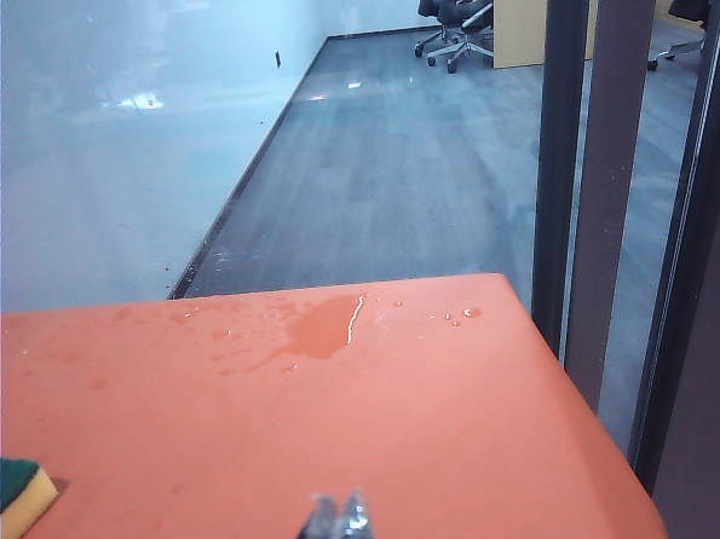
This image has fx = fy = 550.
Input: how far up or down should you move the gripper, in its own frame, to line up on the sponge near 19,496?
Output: Down 17.2 centimetres
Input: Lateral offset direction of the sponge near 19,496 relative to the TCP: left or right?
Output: Left
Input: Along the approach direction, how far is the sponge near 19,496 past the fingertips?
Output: Approx. 13.1 centimetres
